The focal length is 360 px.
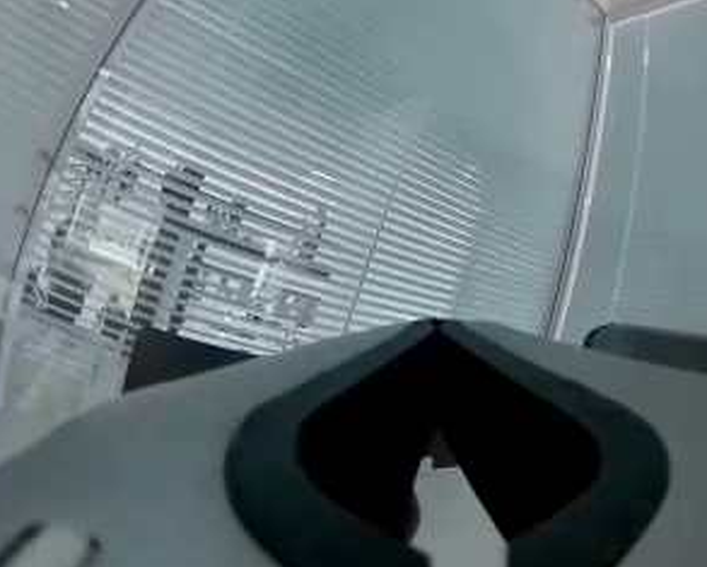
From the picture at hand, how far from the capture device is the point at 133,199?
22.13 inches

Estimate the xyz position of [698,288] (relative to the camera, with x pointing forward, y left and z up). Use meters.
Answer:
(0.652, -0.788, -0.081)

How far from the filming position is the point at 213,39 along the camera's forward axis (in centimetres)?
52.4

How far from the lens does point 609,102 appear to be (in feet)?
2.88

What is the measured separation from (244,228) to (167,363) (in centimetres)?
25.2

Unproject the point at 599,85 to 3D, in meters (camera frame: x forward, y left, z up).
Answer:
(0.886, -0.805, 0.605)

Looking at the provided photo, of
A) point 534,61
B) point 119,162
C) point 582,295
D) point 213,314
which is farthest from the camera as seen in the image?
point 582,295

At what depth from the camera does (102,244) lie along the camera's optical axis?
564mm

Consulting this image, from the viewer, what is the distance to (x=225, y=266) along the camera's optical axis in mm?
642

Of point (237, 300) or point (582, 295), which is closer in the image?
point (237, 300)

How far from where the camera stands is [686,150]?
0.67 m

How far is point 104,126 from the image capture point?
0.51 metres

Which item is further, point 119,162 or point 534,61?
point 534,61

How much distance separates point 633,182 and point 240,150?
1010mm

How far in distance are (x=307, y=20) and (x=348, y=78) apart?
13.8 centimetres

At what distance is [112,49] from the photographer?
475 mm

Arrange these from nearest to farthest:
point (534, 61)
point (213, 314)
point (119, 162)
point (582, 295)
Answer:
point (119, 162)
point (213, 314)
point (534, 61)
point (582, 295)

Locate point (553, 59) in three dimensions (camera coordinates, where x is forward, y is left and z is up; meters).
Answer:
(0.799, -0.574, 0.622)

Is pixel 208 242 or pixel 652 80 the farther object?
pixel 652 80

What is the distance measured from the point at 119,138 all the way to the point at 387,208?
1.618ft

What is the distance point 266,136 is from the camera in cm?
60.5

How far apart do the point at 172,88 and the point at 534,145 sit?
2.791ft

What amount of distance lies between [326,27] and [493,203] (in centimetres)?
55.7
